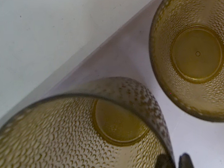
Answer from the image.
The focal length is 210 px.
Query: If you measured from the camera, would pixel (68,64) or pixel (213,45) be closer?
Result: pixel (213,45)
Query: If you measured from the camera, would pixel (125,8) or pixel (14,85) be closer?
Result: pixel (125,8)
Query: Can you tell how far pixel (103,46) is from the camera? Roughly is fine.
Result: approx. 19 centimetres
Query: More than 10 centimetres between the camera and pixel (37,43)? Reply YES or NO.
Result: YES
Query: please estimate depth for pixel (73,7)
Roughly is fine.
Result: approx. 20 centimetres
